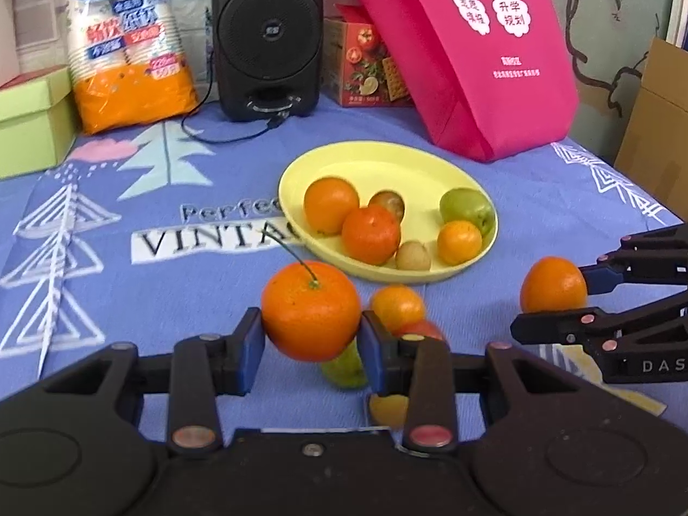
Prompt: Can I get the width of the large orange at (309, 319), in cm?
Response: Maybe 3.5 cm.

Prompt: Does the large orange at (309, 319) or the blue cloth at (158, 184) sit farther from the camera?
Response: The blue cloth is deeper.

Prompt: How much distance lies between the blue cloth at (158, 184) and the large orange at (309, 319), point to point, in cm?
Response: It's about 25.9 cm.

